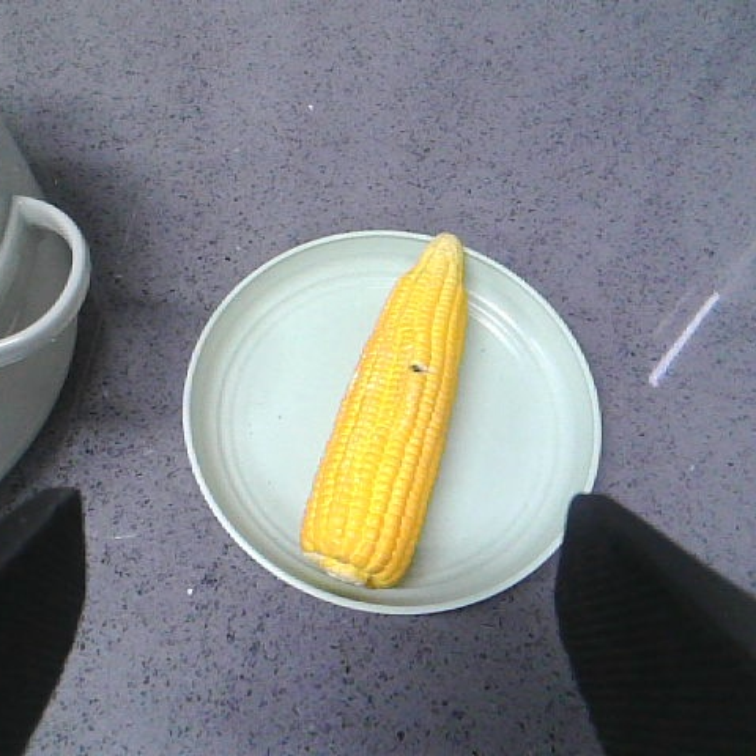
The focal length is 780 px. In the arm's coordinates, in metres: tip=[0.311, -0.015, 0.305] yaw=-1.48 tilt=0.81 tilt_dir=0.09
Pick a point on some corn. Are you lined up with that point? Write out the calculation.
Corn: at (366, 511)
Going straight down, the gripper lands at: (314, 666)
Offset right in the picture ≈ 0.020 m
Offset up in the picture ≈ 0.055 m
Picture right, in the arm's axes = (cos(yaw), sin(yaw)) = (cos(-1.48), sin(-1.48)) = (0.091, -0.996)
Picture up, in the arm's axes = (-sin(yaw), cos(yaw)) = (0.996, 0.091)
Move = offset right · picture right + offset up · picture up = 0.020 · (0.091, -0.996) + 0.055 · (0.996, 0.091) = (0.057, -0.015) m
Target = tip + move = (0.311, -0.015) + (0.057, -0.015) = (0.368, -0.030) m
Distance to move = √(0.057² + (-0.015)²) = 0.059 m
Lined up (within 0.02 m)? 0.059 ≥ 0.02, so no
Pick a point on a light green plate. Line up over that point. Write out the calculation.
Light green plate: at (274, 355)
Going straight down, the gripper lands at: (314, 666)
Offset right in the picture ≈ -0.022 m
Offset up in the picture ≈ 0.145 m
Picture right, in the arm's axes = (cos(yaw), sin(yaw)) = (cos(-1.48), sin(-1.48)) = (0.091, -0.996)
Picture up, in the arm's axes = (-sin(yaw), cos(yaw)) = (0.996, 0.091)
Move = offset right · picture right + offset up · picture up = -0.022 · (0.091, -0.996) + 0.145 · (0.996, 0.091) = (0.142, 0.035) m
Target = tip + move = (0.311, -0.015) + (0.142, 0.035) = (0.453, 0.020) m
Distance to move = √(0.142² + 0.035²) = 0.146 m
Lined up to begin with (within 0.02 m)? 0.146 ≥ 0.02, so no
